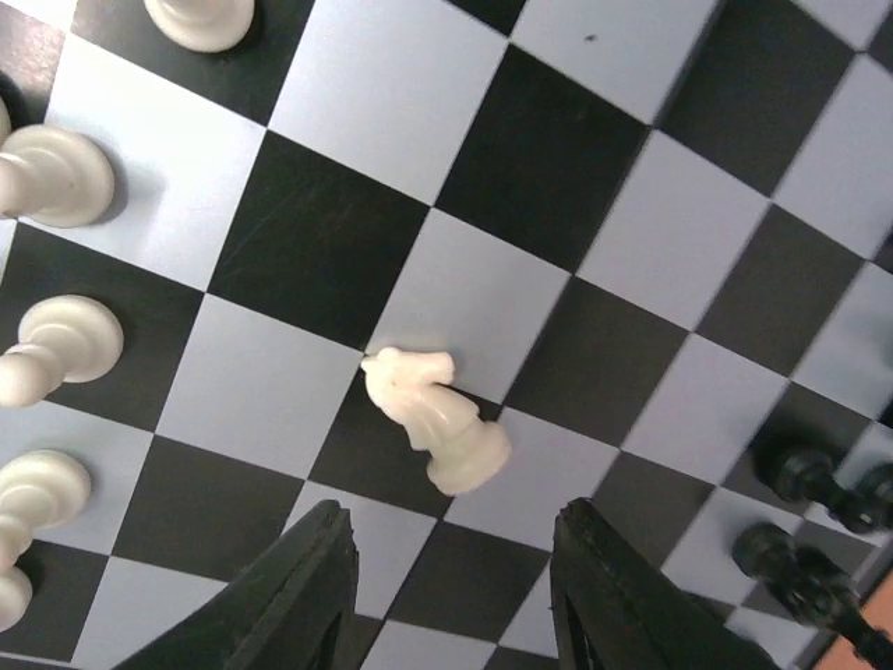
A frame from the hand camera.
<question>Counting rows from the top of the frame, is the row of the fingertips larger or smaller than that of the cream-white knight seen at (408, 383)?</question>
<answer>Larger.</answer>
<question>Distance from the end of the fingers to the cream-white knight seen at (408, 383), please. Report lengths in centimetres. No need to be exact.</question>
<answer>3 centimetres.</answer>
